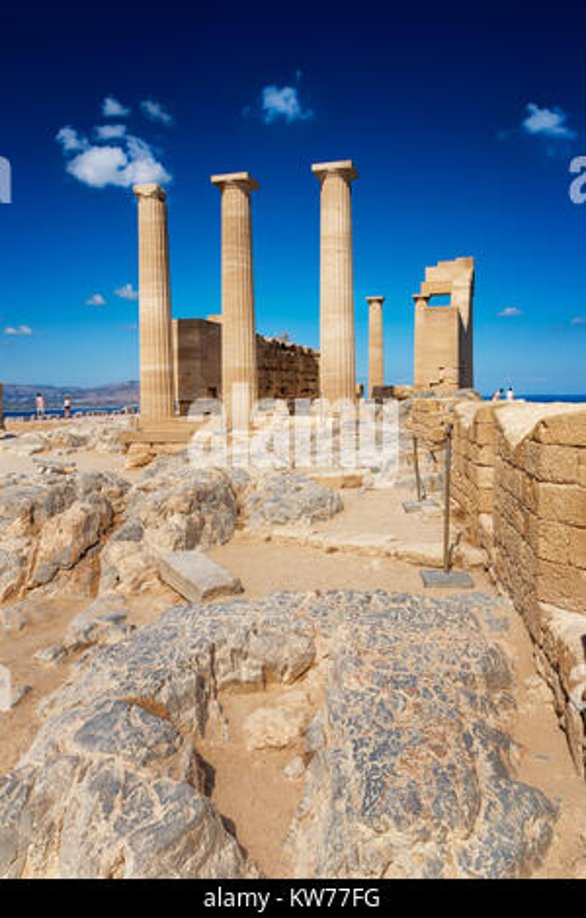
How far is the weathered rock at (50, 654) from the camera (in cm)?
593.0
